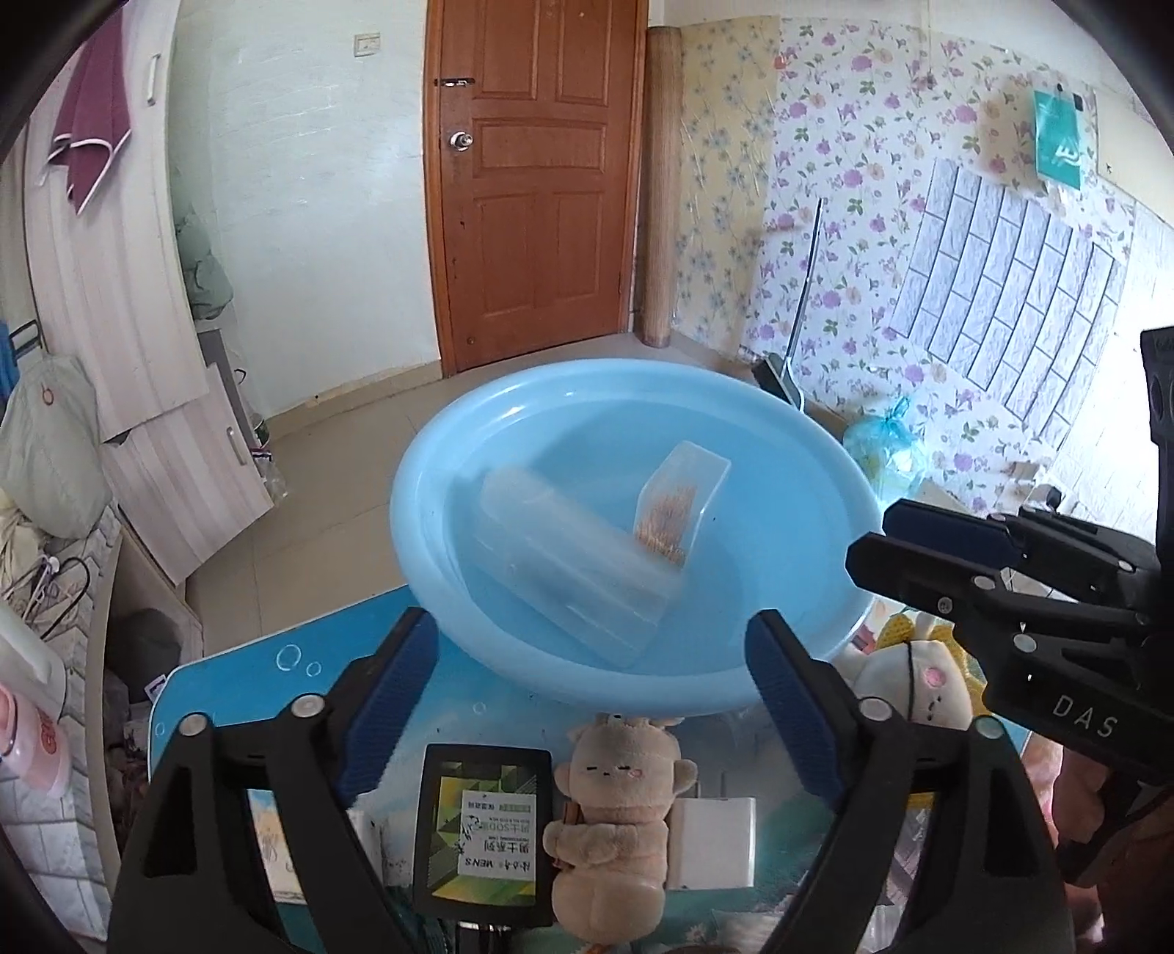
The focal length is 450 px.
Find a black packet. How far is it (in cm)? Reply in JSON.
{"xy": [481, 823], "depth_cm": 15.2}
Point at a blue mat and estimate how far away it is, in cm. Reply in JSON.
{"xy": [228, 676], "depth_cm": 20.8}
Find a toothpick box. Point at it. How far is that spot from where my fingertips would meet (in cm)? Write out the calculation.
Where the fingertips would meet: at (588, 609), depth ≈ 13.1 cm
Toothpick box: at (679, 507), depth ≈ 21.1 cm
Forward = object depth - fingertip depth = 21.1 - 13.1 = 8.0 cm
Right of the fingertips ≈ 4.3 cm
Down from the fingertips ≈ -2.7 cm
Straight-line distance = √(forward² + right² + down²) = √(8.0² + 4.3² + (-2.7)²) = 9.5 cm
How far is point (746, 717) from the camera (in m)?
0.185
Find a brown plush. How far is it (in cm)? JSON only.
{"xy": [613, 808], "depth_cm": 14.3}
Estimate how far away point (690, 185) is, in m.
1.470
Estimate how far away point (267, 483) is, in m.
1.019
